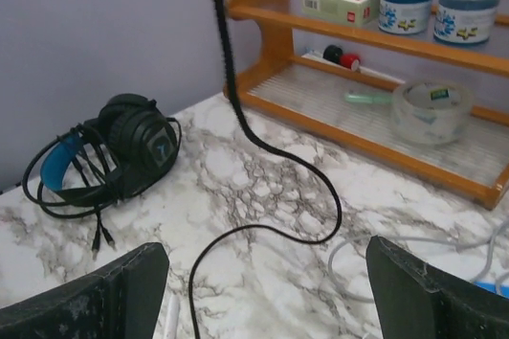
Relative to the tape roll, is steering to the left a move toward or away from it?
away from
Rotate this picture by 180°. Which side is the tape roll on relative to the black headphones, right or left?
left
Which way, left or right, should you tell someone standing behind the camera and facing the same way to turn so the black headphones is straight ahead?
left
